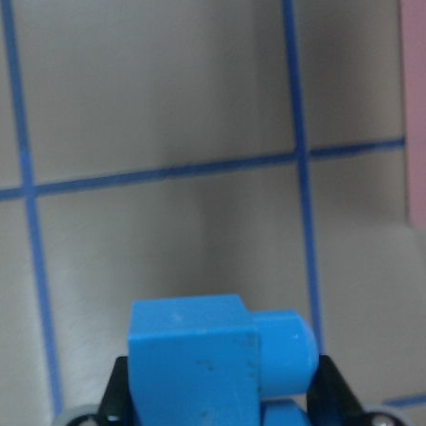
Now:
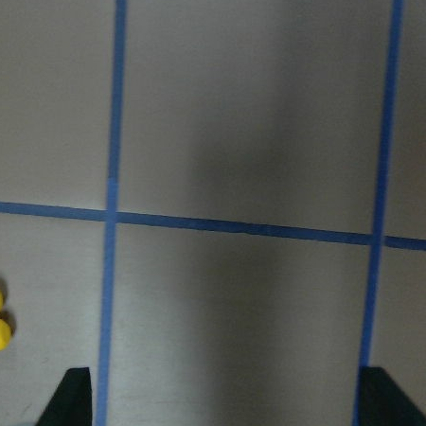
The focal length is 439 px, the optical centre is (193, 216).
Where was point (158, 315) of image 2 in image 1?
[94, 284]
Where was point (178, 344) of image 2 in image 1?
[122, 309]
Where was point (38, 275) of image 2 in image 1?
out of view
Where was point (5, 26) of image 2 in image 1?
out of view
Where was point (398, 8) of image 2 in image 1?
out of view
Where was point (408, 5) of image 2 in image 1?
out of view
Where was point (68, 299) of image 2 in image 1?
out of view
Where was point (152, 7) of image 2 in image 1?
out of view
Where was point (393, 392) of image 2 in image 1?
on the gripper
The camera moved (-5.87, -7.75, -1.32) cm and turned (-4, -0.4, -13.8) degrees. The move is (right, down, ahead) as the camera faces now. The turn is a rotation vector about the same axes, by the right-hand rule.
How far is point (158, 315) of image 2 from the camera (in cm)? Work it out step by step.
In image 1: (94, 284)
Lens distortion: small
Corrected for the turn = (94, 284) rotated by (4, 0.4, 13.8) degrees = (88, 228)
Shift in y = 228 - 315 = -87 px
Pixels from centre = 228 - 216 = 12 px
Depth = (focal length × move down - pixels from centre × move ahead) / shift = (439 × (-7.75) - 12 × (-1.32)) / (-87) = (-3402.25 - (-15.84)) / (-87) = -3386.41 / (-87) = 38.9 cm
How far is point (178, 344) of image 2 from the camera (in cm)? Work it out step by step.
In image 1: (122, 309)
Lens distortion: small
Corrected for the turn = (122, 309) rotated by (4, 0.4, 13.8) degrees = (110, 259)
Shift in y = 259 - 344 = -85 px
Pixels from centre = 259 - 216 = 43 px
Depth = (focal length × move down - pixels from centre × move ahead) / shift = (439 × (-7.75) - 43 × (-1.32)) / (-85) = (-3402.25 - (-56.76)) / (-85) = -3345.49 / (-85) = 39.4 cm
